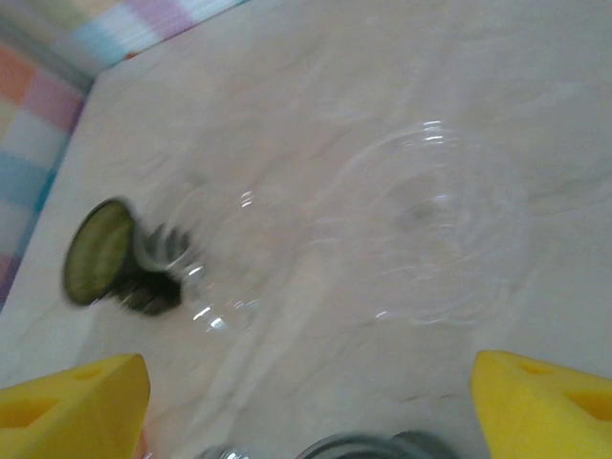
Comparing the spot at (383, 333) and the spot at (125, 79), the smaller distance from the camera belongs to the spot at (383, 333).
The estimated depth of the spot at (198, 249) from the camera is 0.395m.
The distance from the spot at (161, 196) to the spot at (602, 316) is 0.439m.
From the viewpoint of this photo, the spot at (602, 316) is 0.201m away.
